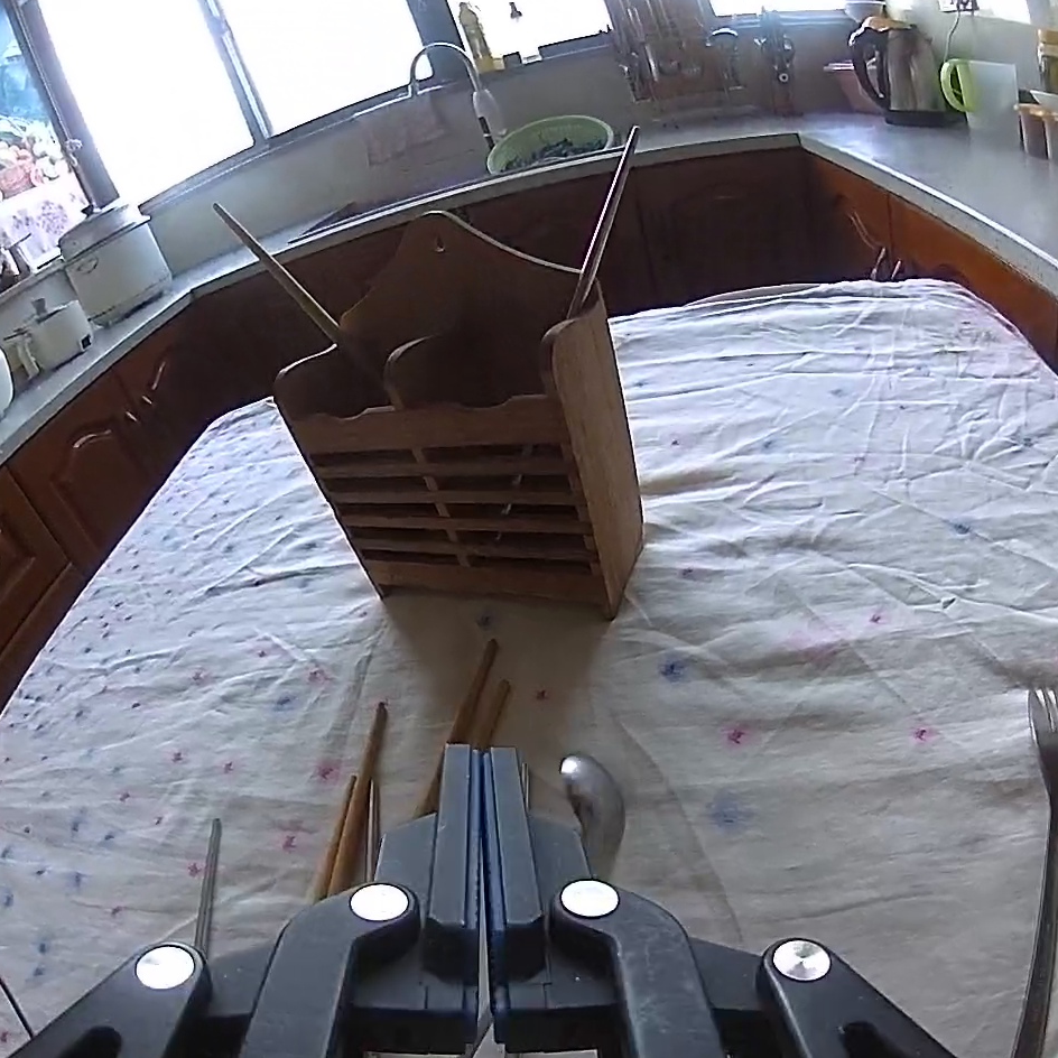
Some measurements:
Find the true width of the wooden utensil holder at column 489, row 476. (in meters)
That'd be about 0.170 meters.
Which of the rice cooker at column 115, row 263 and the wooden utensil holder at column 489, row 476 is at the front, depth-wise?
The wooden utensil holder is nearer the lens.
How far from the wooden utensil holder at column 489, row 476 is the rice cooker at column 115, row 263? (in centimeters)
approx 172.9 centimeters
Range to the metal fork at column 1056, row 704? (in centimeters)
Maybe 19.9 centimeters.
